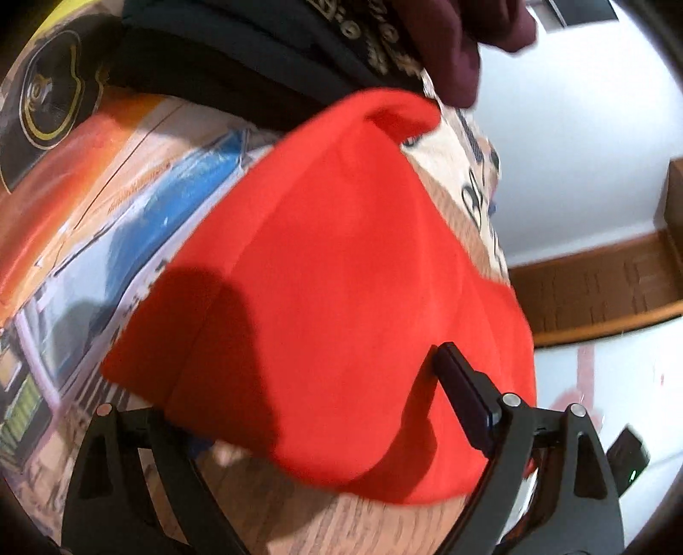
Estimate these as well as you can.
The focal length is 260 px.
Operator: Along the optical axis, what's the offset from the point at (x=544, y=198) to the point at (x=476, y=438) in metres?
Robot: -1.310 meters.
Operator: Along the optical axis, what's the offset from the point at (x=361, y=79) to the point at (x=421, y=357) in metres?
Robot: -0.031 meters.
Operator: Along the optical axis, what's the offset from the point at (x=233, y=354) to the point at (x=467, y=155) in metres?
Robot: 0.498 meters.
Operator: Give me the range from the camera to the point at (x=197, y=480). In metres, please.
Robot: 0.043 meters.
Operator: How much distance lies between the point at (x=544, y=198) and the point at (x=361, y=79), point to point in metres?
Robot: 1.932 meters.
